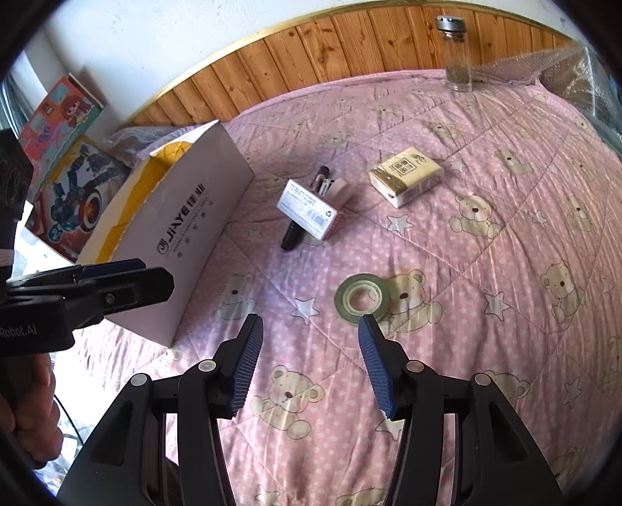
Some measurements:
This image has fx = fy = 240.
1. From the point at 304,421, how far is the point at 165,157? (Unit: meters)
around 0.50 meters
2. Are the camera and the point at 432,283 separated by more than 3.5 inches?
yes
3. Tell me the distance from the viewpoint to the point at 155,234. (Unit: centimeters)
around 23 centimeters
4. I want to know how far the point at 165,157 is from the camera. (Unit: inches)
around 15 inches
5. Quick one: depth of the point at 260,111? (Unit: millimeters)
around 595 millimeters
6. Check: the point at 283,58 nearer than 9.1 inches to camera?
no
